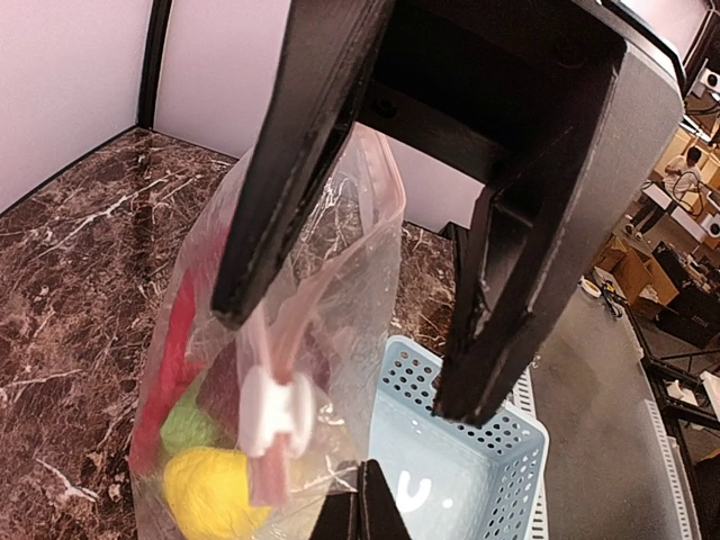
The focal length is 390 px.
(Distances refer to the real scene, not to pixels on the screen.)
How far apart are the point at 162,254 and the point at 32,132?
320mm

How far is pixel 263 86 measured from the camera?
27.13 inches

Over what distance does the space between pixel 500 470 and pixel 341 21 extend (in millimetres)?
458

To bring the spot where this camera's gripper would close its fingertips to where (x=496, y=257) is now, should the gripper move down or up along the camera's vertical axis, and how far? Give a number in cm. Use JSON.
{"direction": "up", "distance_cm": 5.7}

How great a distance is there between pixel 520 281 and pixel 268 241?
0.134 feet

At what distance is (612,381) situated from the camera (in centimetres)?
59.0

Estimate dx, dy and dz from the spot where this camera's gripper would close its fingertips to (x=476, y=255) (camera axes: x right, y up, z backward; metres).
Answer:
(0.028, 0.058, 0.003)

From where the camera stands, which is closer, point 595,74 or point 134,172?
point 595,74

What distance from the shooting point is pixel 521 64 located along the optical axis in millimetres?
79

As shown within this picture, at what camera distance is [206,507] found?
0.566 feet

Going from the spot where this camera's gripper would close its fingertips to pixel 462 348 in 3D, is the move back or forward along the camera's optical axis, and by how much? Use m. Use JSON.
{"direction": "back", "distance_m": 0.021}

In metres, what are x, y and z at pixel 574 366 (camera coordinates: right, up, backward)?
(0.393, -0.166, -0.586)

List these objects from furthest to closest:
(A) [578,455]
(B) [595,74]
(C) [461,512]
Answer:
(A) [578,455] > (C) [461,512] > (B) [595,74]

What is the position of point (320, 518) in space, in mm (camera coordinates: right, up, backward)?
(-6, -49, -66)

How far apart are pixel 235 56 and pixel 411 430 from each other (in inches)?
28.23

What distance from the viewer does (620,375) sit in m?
0.614

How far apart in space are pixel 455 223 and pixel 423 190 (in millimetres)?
106

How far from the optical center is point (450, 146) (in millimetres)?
108

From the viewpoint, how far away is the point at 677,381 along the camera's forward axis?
2.129ft

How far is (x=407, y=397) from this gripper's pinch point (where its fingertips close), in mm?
341

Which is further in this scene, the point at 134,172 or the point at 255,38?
the point at 255,38

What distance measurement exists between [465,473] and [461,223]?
1.843 ft

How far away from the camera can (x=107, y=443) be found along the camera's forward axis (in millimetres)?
282

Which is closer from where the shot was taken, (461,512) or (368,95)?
(368,95)

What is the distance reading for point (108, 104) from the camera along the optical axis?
1.976 feet

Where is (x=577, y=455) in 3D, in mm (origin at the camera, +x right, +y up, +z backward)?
(324, -261, -441)

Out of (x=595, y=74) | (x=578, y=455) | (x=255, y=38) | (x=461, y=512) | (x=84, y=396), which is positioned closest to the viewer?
(x=595, y=74)
